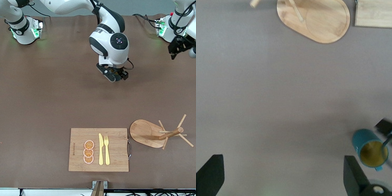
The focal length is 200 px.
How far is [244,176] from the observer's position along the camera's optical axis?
695mm

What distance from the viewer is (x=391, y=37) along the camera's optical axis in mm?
586

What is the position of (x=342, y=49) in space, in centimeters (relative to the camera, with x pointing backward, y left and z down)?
(-60.0, -14.6, -14.6)

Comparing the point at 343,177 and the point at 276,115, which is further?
the point at 276,115

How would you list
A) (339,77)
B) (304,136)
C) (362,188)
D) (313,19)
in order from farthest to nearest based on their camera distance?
(304,136), (339,77), (313,19), (362,188)

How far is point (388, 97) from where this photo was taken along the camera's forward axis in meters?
0.620

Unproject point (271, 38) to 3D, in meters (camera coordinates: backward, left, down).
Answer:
(-0.605, 0.066, -0.180)

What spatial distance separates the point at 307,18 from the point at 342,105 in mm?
282

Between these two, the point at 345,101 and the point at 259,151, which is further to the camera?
the point at 259,151

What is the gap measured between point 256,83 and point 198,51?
206 millimetres

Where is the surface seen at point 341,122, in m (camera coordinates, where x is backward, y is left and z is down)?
(-0.642, -0.148, 0.075)

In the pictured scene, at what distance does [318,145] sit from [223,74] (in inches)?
14.75

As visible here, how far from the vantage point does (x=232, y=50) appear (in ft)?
2.028

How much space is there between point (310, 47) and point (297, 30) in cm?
6.2

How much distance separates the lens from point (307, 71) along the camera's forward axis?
61.8 cm

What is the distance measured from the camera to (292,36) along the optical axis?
601mm

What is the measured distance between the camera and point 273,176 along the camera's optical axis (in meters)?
0.689

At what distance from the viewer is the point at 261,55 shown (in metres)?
0.616

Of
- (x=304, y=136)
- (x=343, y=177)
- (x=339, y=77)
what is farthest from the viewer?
(x=304, y=136)

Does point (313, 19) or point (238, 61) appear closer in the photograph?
point (313, 19)

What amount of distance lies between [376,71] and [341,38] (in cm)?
14.6

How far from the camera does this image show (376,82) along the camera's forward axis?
0.613 m

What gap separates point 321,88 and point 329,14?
0.218 metres
